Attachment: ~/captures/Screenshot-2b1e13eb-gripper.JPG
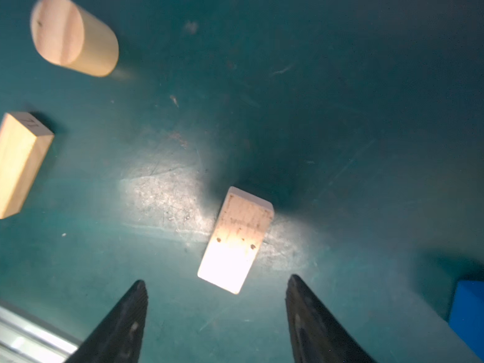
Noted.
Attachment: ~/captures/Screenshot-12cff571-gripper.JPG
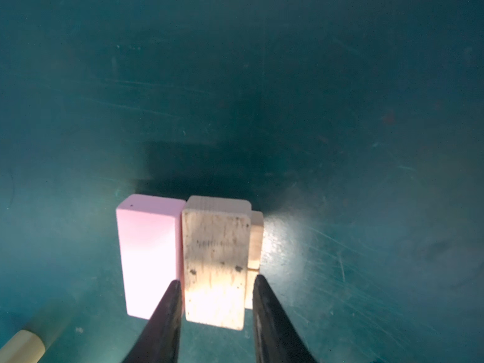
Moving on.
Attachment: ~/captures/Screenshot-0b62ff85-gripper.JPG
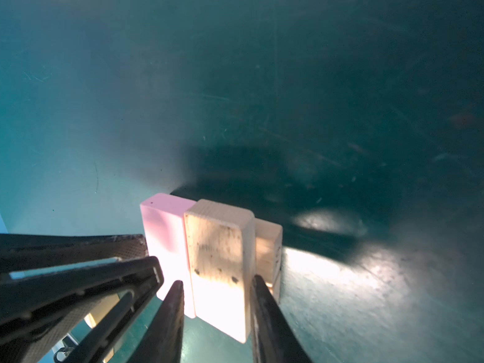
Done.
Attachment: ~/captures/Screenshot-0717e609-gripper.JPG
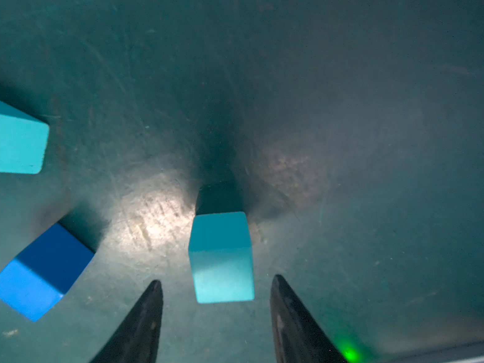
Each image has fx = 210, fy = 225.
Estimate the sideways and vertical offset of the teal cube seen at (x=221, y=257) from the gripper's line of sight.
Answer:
right by 0.6 cm / up by 1.0 cm
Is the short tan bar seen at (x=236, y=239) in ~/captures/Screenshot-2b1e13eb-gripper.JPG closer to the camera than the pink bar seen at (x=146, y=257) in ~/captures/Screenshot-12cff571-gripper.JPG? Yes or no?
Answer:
no
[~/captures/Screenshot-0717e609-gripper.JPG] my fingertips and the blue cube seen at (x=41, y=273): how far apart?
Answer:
8.6 cm
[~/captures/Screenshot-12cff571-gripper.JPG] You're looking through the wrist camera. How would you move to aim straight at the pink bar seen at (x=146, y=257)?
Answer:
left by 2.8 cm / up by 1.2 cm
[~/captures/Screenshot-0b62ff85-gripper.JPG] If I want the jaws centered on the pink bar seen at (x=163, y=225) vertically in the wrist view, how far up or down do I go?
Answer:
up by 1.9 cm
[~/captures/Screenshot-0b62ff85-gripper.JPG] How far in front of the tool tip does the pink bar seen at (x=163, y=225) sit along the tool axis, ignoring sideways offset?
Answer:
2.0 cm
